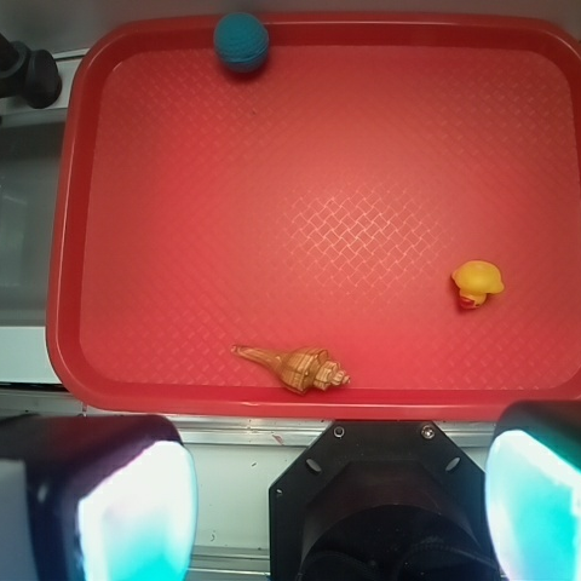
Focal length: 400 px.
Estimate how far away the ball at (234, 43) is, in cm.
29.1
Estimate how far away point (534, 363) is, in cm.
27.7
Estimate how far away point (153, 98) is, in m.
0.306
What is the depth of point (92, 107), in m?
0.303
